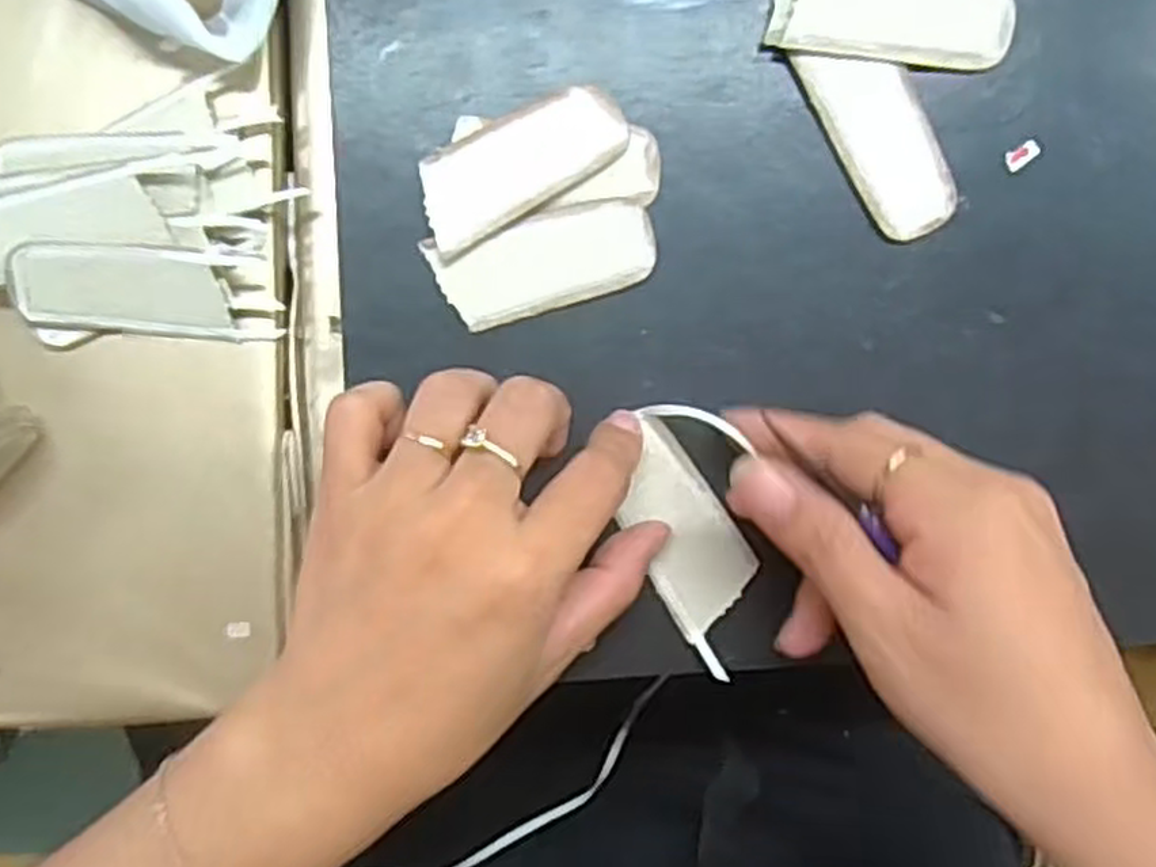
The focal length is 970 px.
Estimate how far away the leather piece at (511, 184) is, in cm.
31.3
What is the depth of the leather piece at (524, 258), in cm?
31.3
